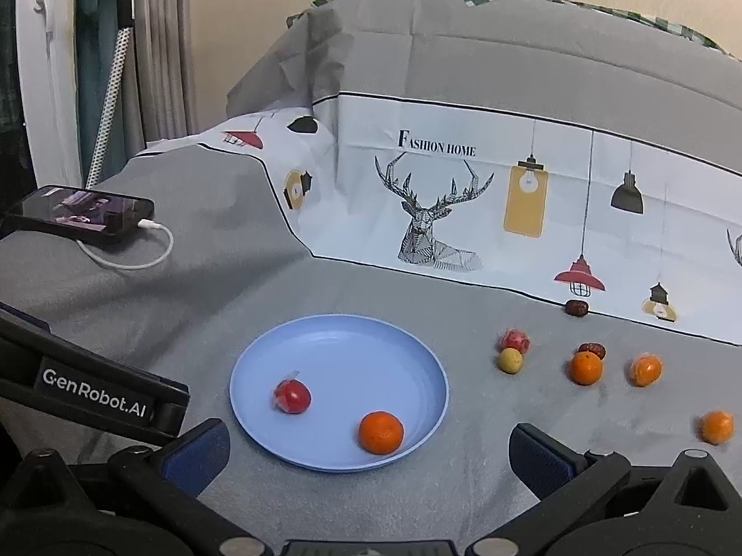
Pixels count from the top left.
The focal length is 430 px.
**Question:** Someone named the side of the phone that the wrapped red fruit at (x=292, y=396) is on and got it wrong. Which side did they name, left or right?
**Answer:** left

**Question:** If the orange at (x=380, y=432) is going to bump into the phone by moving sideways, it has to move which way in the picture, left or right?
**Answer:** left

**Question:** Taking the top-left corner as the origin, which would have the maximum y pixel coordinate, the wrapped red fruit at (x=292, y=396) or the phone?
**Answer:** the wrapped red fruit

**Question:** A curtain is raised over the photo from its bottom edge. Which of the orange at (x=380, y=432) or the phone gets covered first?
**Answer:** the orange

